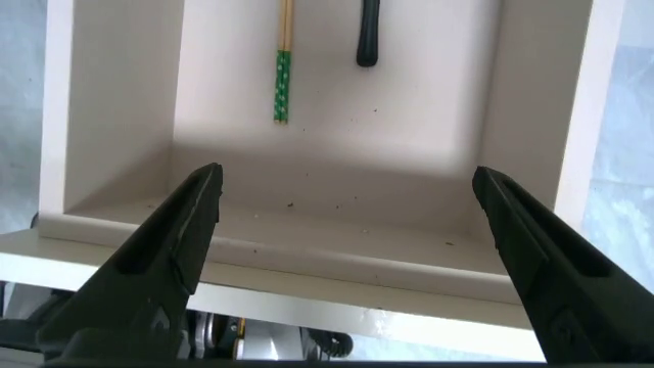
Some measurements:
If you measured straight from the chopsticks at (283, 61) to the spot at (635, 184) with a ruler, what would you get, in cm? 80.2 centimetres
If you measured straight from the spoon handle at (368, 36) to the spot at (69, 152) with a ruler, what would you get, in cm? 28.0 centimetres
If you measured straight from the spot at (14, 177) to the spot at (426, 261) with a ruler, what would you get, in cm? 102.8 centimetres
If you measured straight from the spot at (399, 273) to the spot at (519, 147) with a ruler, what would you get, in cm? 14.5 centimetres
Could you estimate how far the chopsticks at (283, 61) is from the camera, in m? 0.351 metres
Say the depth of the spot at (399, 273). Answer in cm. 22.3 centimetres
